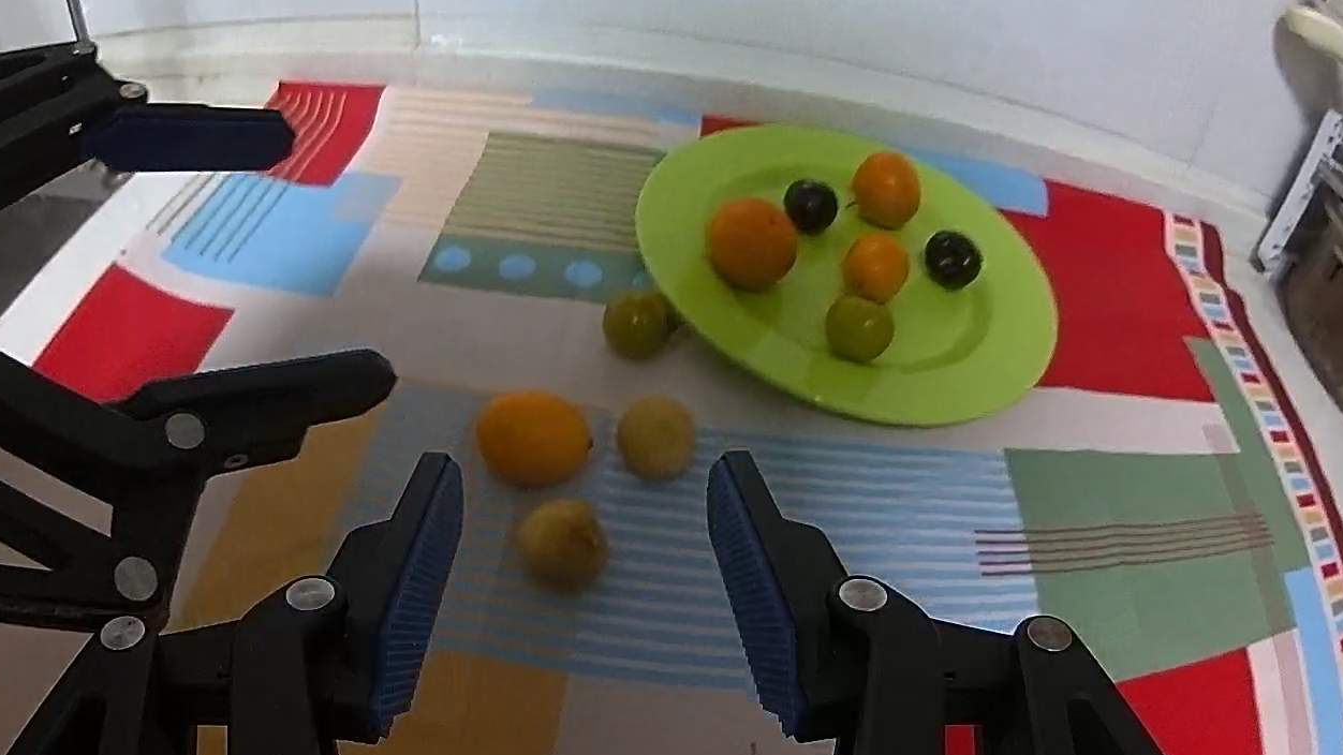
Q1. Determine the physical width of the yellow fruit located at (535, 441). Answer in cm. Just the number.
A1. 3.8

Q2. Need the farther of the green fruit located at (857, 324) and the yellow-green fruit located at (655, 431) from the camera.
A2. green fruit

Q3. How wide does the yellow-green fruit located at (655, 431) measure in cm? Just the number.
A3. 2.6

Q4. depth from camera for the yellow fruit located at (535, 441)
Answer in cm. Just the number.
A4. 20.7

